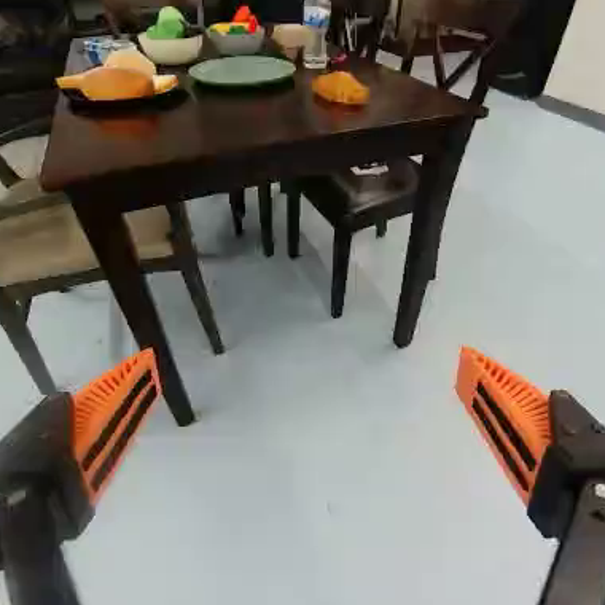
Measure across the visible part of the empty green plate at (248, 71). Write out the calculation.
Real span: about 24.7 cm
Edge pixels: (190, 71), (293, 71)
Apparent span = 293 - 190 = 103 px
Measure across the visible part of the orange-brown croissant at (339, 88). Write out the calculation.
Real span: about 11.8 cm
Edge pixels: (312, 88), (368, 88)
Apparent span = 368 - 312 = 56 px
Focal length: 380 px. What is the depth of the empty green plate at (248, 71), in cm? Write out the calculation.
Depth = focal length * real span / apparent span = 380 * 24.7 / 103 = 91.1 cm
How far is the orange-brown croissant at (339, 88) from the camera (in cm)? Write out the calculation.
Depth = focal length * real span / apparent span = 380 * 11.8 / 56 = 80.1 cm
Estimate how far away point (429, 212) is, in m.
0.907
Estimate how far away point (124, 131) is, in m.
0.648
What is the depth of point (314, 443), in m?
0.940
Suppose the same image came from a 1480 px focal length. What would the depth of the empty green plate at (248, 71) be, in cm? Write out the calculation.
Depth = focal length * real span / apparent span = 1480 * 24.7 / 103 = 354.9 cm
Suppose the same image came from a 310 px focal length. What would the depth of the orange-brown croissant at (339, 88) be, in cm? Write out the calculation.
Depth = focal length * real span / apparent span = 310 * 11.8 / 56 = 65.3 cm
